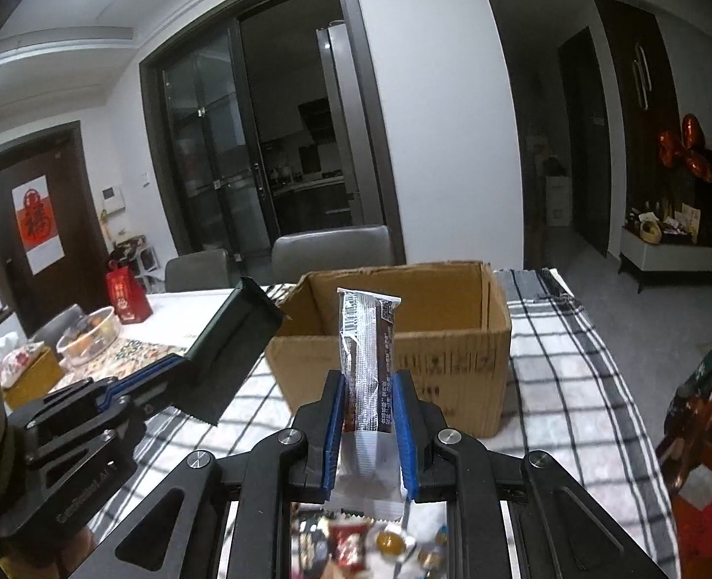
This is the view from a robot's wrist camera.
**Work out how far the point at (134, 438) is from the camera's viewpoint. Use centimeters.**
Around 8.9 cm

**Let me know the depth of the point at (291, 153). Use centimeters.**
Around 368.7 cm

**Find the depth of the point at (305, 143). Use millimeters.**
Around 3592 mm

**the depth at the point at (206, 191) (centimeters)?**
Around 176.1 cm

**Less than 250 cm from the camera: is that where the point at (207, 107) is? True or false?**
True

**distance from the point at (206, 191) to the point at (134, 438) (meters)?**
Around 2.022 m

